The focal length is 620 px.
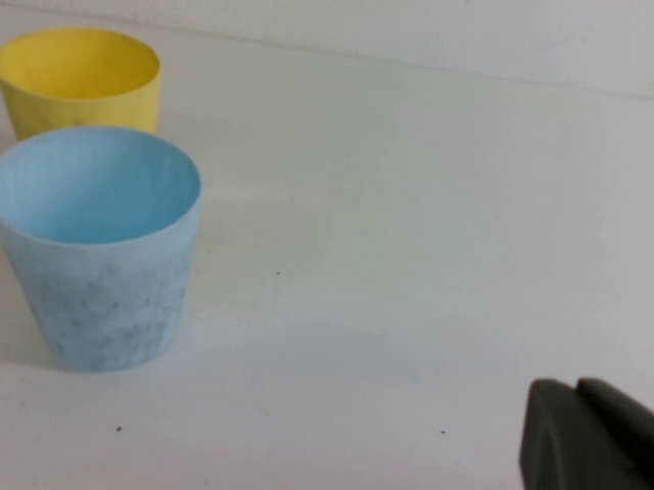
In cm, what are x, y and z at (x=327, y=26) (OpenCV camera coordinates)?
(0.2, -19.7, 52.8)

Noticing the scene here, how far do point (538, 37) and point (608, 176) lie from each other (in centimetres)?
15.1

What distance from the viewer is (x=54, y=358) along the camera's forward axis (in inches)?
10.79

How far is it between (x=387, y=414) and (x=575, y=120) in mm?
341

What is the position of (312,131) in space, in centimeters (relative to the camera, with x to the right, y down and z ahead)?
(-0.9, -9.1, 44.4)

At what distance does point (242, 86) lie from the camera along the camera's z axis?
47.6 centimetres

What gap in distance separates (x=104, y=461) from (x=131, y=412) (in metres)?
0.023

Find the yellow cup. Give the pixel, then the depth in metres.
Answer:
(83, 86), 0.338 metres

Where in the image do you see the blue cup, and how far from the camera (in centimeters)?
(98, 246), 20.8 centimeters

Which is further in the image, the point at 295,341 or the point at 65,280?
the point at 295,341

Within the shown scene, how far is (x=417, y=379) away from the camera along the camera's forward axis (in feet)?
0.964

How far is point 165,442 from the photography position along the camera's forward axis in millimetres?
252

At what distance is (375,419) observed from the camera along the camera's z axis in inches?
10.80

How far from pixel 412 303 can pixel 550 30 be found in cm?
32.3

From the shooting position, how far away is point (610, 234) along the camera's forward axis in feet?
1.316

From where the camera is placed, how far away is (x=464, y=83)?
0.532m

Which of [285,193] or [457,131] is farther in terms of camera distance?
[457,131]

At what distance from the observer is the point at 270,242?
1.149ft

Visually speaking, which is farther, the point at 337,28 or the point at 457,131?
the point at 337,28
